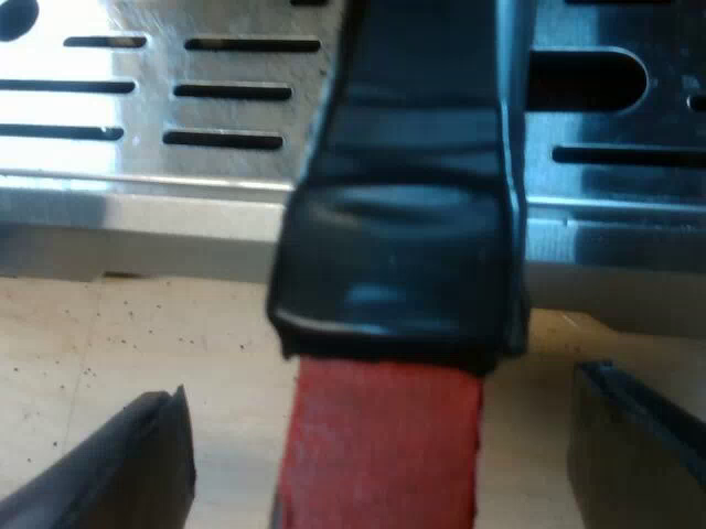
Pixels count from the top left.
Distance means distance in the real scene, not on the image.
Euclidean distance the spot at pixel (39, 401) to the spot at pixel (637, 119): 21.8 centimeters
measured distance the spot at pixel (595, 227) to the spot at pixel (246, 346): 12.6 centimeters
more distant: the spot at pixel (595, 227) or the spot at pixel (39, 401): the spot at pixel (39, 401)
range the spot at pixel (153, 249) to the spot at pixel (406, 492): 16.2 centimeters
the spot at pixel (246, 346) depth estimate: 23.8 centimeters
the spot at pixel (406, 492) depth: 6.5 centimeters
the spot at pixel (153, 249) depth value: 20.9 centimeters
